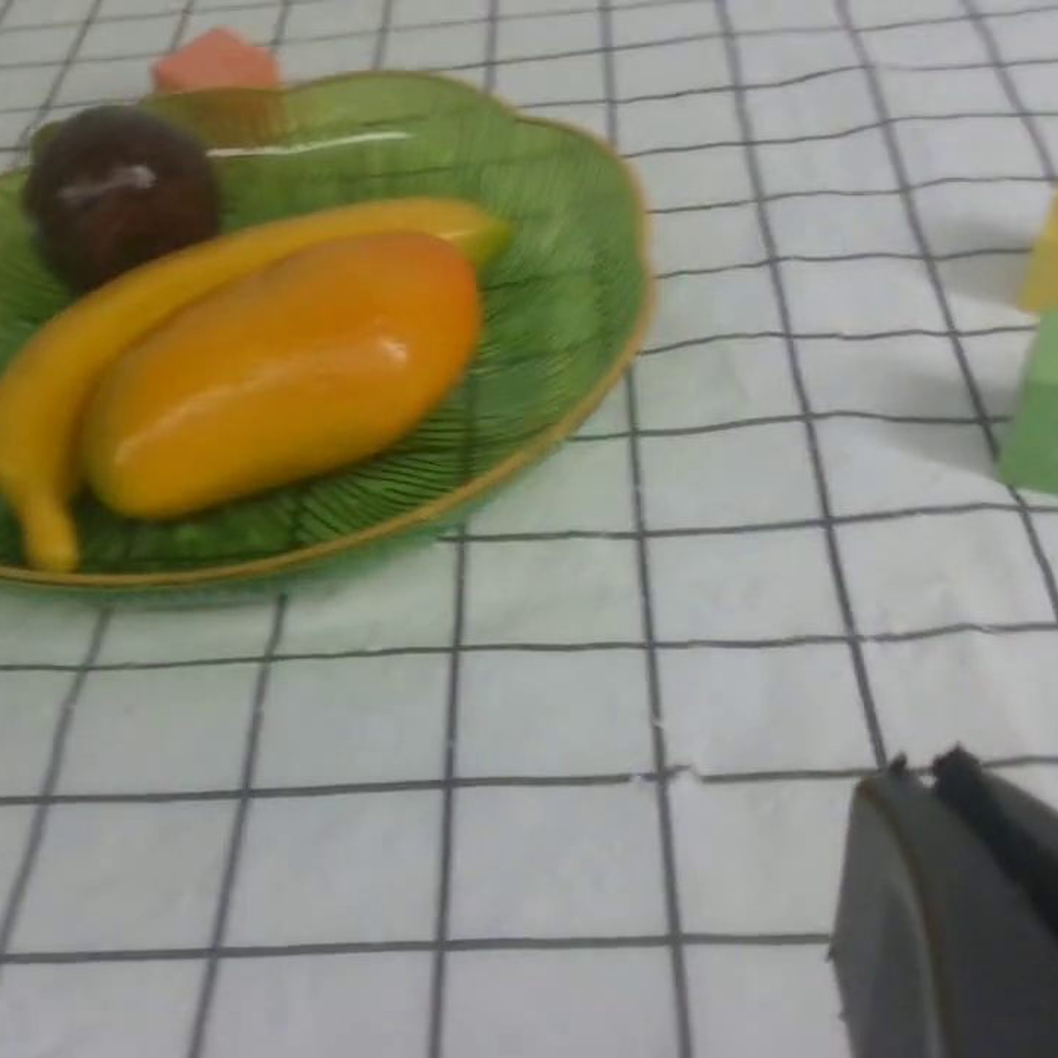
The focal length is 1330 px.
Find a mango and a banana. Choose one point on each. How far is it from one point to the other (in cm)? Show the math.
Mango: at (287, 376), depth ≈ 34.4 cm
Banana: at (46, 384), depth ≈ 36.7 cm
Difference across the image ≈ 6.8 cm
Depth difference = 36.7 - 34.4 = 2.3 cm
Distance = sqrt(difference across the image^2 + depth difference^2) = sqrt(6.8^2 + 2.3^2) = 7.2 cm
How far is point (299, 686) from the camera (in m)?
0.330
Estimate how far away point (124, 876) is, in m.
0.297
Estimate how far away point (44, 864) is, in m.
0.302
